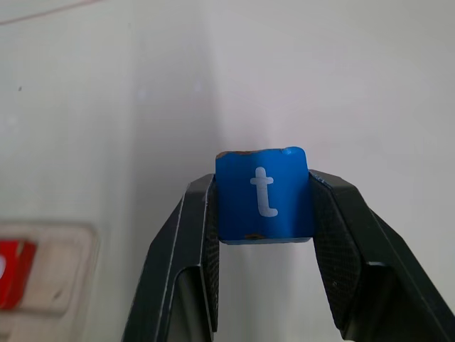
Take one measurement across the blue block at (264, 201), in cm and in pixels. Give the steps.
Actual size ≈ 3.1 cm
Edges: (262, 150), (267, 242)
Apparent size = √((267 - 262)² + (242 - 150)²) = 92 px
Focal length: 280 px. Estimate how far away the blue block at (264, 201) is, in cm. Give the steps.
Depth = focal length · actual size / apparent size = 280 · 3.1 / 92 = 9.4 cm
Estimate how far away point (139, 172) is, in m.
0.15
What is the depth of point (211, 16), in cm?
18.5
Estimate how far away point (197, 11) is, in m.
0.19
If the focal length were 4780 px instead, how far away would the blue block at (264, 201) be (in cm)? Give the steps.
Depth = focal length · actual size / apparent size = 4780 · 3.1 / 92 = 161.1 cm
